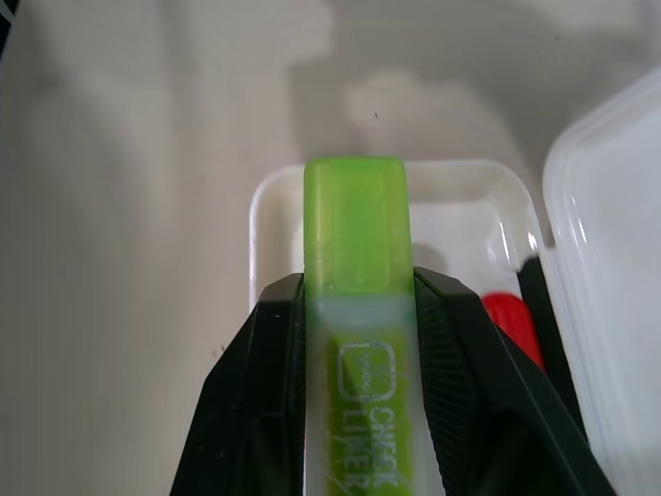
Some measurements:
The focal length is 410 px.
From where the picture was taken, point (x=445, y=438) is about 2.7 inches away.
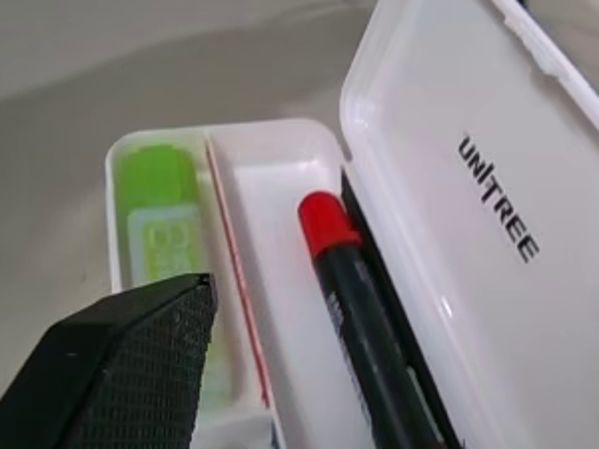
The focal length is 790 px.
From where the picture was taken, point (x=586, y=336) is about 6.9 inches away.
